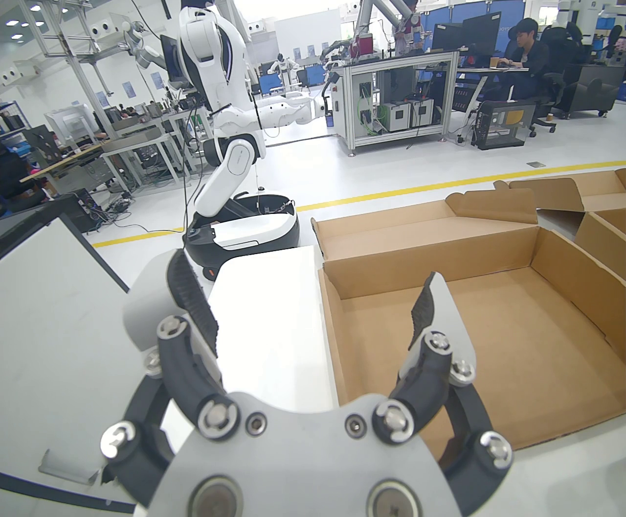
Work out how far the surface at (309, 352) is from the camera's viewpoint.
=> 12 inches.
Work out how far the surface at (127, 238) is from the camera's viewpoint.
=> 91 inches.
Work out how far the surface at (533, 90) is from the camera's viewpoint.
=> 85 inches.
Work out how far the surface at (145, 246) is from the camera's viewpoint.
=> 84 inches.
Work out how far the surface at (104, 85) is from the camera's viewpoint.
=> 137 inches.
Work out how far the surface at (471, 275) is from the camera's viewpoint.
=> 13 inches.
